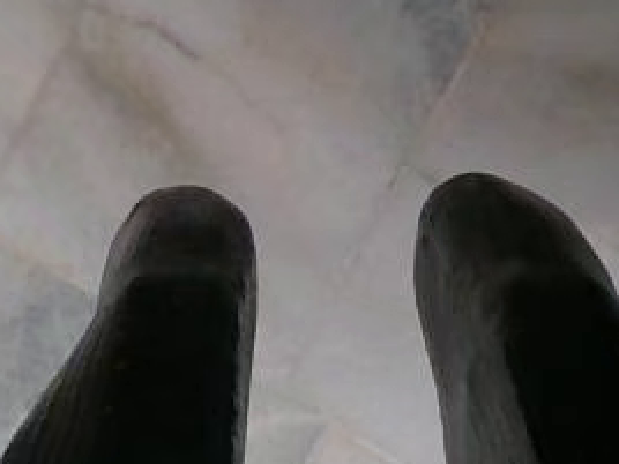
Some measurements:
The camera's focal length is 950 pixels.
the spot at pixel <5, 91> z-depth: 70.2cm
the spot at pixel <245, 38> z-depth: 67.6cm
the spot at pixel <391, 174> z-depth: 66.1cm
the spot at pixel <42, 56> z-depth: 69.7cm
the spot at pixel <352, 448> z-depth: 66.5cm
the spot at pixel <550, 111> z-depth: 64.6cm
